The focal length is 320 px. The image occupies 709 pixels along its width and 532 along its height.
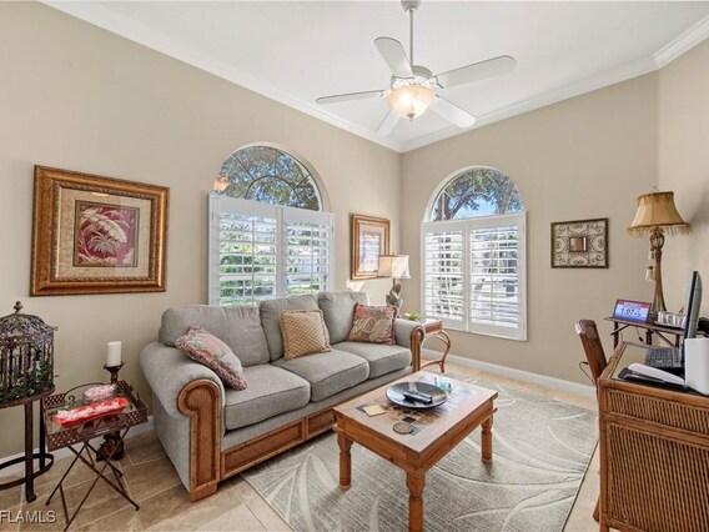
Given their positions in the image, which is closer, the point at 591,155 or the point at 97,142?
the point at 97,142

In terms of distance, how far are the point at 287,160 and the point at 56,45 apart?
6.35 ft

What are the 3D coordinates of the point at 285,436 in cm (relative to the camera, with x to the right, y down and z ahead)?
(-46, 114, 218)

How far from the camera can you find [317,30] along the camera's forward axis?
98.6 inches

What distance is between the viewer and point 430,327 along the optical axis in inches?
141

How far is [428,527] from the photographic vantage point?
5.19 ft

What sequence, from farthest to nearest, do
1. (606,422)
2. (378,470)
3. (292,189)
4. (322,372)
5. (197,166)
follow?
(292,189), (197,166), (322,372), (378,470), (606,422)

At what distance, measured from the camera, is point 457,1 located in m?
2.17

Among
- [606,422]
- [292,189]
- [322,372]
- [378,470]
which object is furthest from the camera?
[292,189]

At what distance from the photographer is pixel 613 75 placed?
2895 mm

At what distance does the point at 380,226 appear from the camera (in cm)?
451

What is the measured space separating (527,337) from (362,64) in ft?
10.8

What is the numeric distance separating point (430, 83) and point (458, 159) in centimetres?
228

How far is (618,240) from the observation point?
2907mm

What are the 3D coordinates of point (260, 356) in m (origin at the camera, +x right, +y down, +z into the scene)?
(-0.77, 0.75, 2.70)

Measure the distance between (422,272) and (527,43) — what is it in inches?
111

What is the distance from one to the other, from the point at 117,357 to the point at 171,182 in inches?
55.6

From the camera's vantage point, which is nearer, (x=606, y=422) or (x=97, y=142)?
(x=606, y=422)

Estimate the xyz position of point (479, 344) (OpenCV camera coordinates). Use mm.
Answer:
(1572, 972, 3927)

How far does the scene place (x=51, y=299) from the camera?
2.27 m

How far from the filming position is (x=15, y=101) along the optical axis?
2.15m

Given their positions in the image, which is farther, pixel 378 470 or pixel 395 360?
pixel 395 360

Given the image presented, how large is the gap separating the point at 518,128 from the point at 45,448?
491 centimetres
